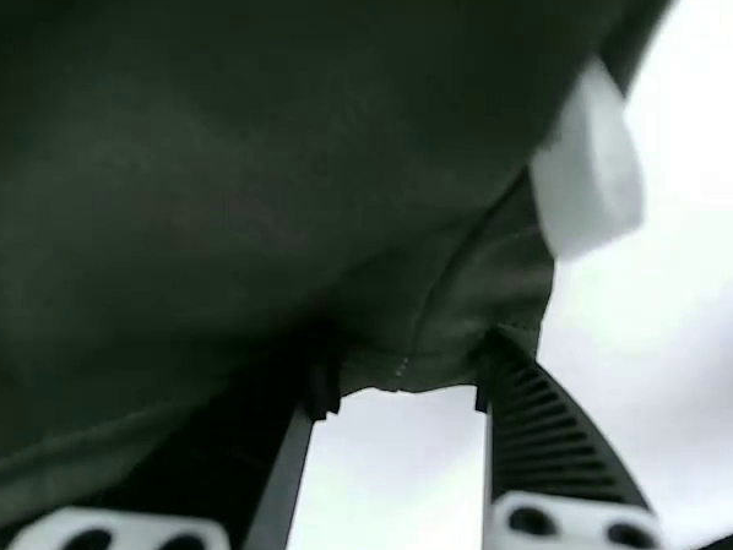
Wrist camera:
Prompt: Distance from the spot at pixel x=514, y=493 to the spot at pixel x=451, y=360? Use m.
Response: 0.049

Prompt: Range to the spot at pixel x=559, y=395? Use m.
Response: 0.103

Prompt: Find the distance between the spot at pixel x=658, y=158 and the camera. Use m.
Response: 0.103

